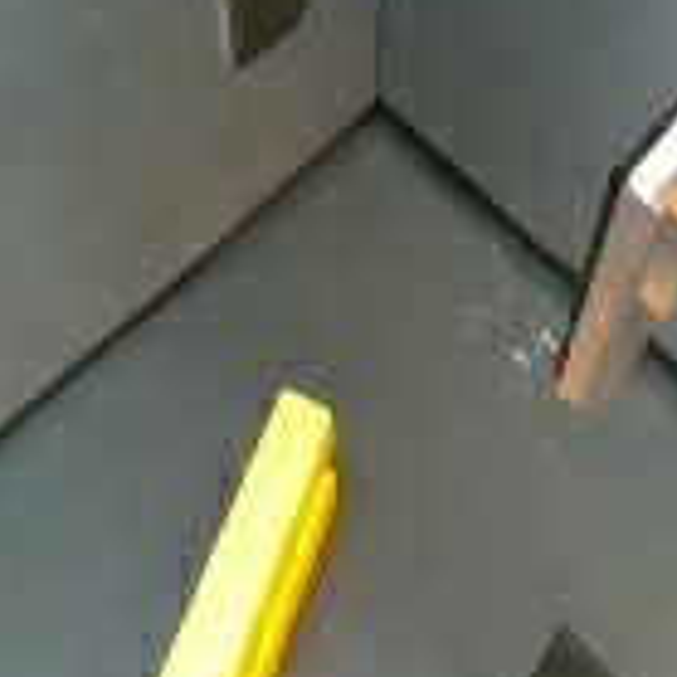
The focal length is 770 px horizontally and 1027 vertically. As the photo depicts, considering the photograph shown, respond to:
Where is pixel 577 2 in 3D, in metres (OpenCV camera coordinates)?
(0.111, -0.117, 0.349)

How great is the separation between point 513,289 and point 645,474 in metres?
0.087

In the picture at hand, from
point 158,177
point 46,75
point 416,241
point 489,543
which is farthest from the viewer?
point 416,241

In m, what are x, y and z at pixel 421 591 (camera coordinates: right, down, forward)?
(0.032, 0.073, 0.292)

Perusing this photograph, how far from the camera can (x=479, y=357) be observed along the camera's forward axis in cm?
34.0

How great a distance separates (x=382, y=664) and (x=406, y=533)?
41 mm

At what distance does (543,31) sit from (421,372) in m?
0.137

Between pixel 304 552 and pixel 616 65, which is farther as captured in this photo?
pixel 616 65

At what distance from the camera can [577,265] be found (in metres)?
0.349

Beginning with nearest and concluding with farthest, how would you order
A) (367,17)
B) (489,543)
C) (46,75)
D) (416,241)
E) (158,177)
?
(489,543), (46,75), (158,177), (416,241), (367,17)

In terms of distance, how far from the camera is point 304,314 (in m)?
0.354

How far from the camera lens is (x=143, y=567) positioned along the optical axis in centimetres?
29.9

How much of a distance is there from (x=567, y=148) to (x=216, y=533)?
0.670 feet

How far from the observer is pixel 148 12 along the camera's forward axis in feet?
1.121

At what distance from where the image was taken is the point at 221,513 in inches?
12.17

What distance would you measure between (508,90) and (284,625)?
21.7cm

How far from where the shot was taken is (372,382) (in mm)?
336

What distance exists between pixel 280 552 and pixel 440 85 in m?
0.216

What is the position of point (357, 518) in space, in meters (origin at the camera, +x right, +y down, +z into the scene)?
(0.008, 0.054, 0.307)

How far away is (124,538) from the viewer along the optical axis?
305 mm

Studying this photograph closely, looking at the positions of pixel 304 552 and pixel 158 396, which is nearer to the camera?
pixel 304 552

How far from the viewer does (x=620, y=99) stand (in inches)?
13.32
